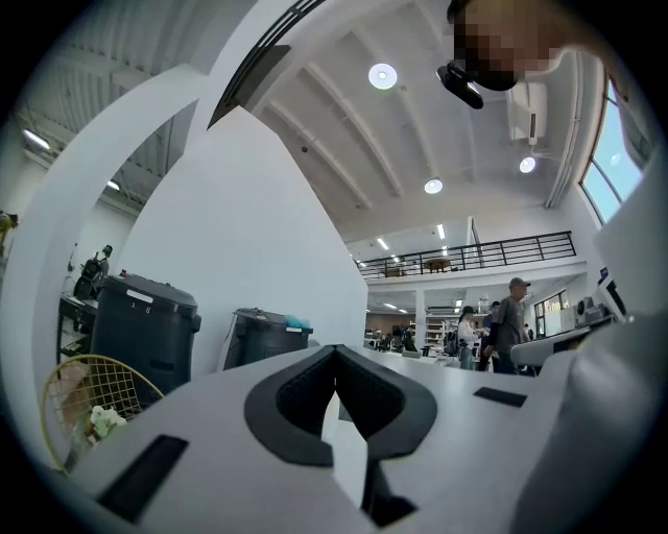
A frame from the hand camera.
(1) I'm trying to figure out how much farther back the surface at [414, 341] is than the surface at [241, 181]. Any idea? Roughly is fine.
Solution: 2.4 m
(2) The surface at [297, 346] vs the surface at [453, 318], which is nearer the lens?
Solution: the surface at [297, 346]
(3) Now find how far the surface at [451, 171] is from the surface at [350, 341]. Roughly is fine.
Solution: 6.4 m
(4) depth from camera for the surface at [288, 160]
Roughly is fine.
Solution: 2.2 m
